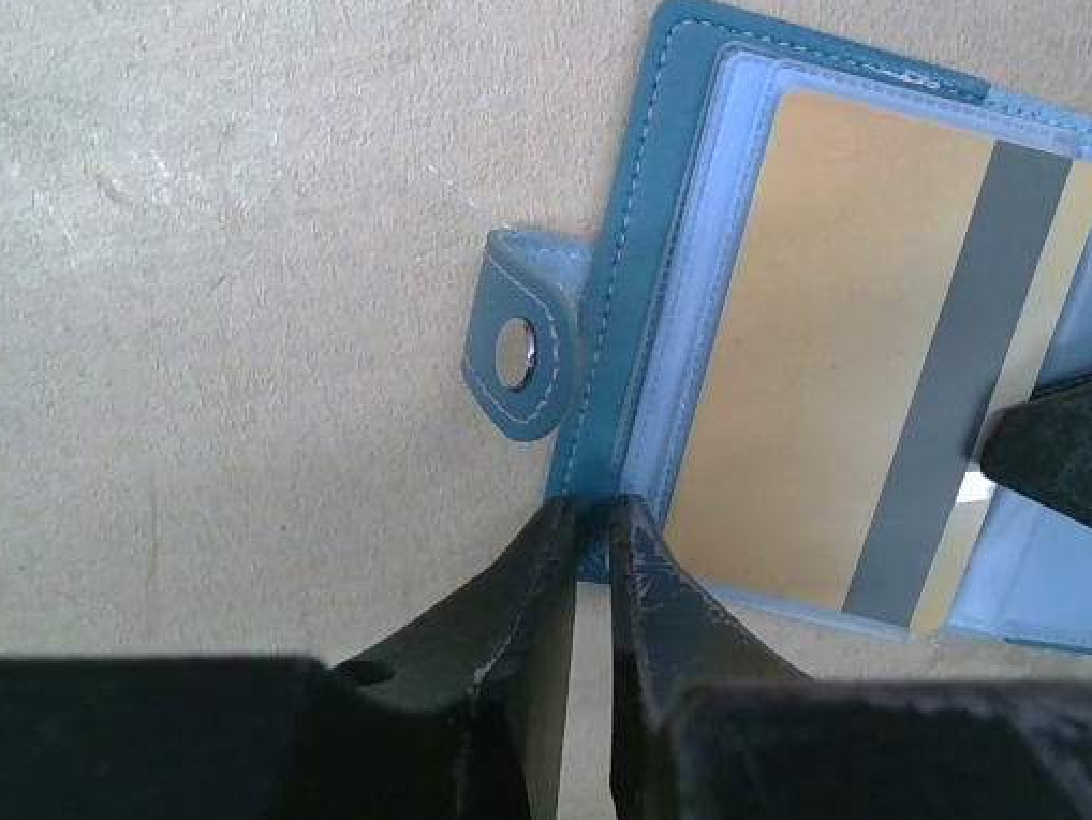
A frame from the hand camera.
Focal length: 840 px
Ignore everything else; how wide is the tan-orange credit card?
Approx. 5 centimetres
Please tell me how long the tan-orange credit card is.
Approx. 9 centimetres
